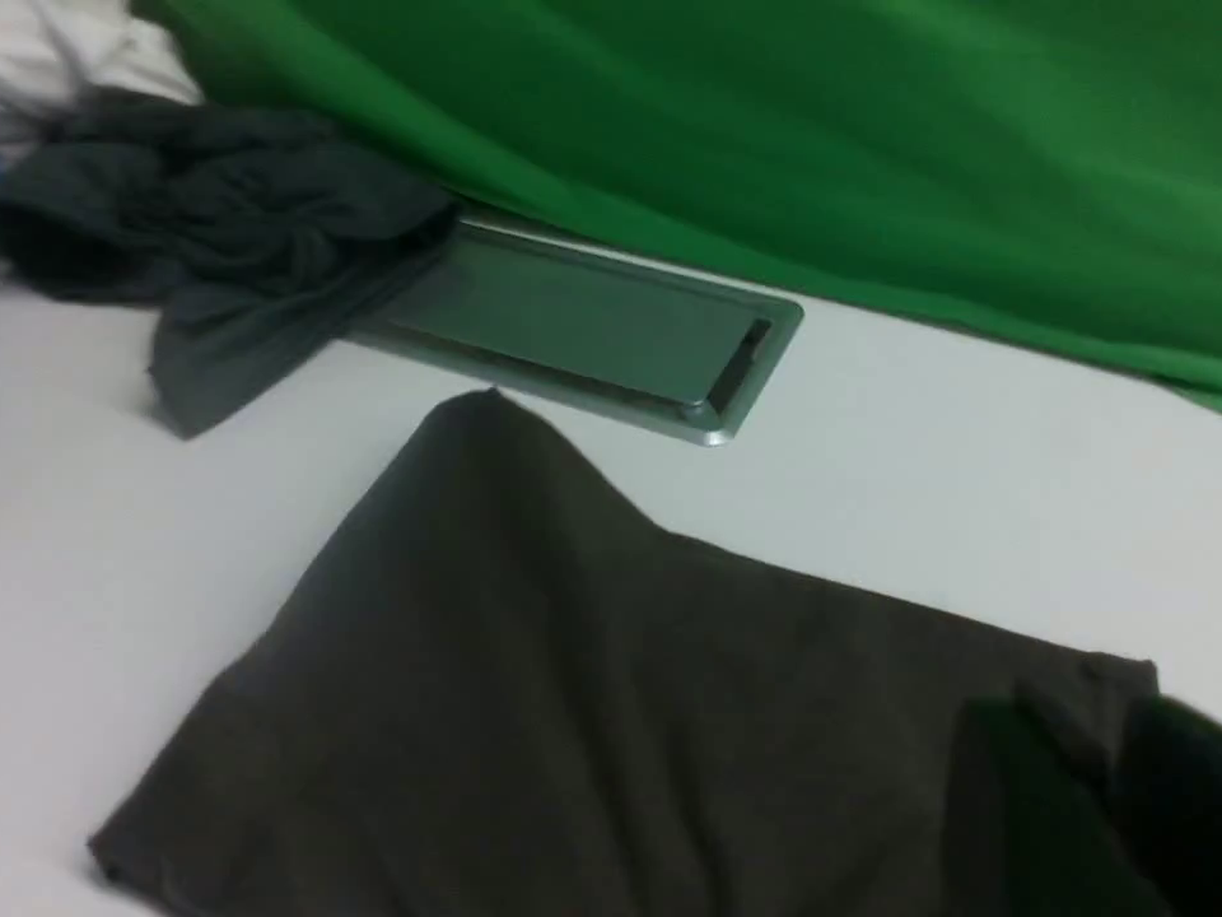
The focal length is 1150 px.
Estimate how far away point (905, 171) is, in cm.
55.6
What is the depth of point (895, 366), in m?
0.58
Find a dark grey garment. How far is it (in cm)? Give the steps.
Location: (556, 717)
Edges: (245, 655), (1102, 655)
Apparent span = 1102 - 245 = 857 px
Real span ≈ 33.0 cm
Distance from the camera = focal length × real span / apparent span = 1150 × 33.0 / 857 = 44.3 cm
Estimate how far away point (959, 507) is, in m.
0.51
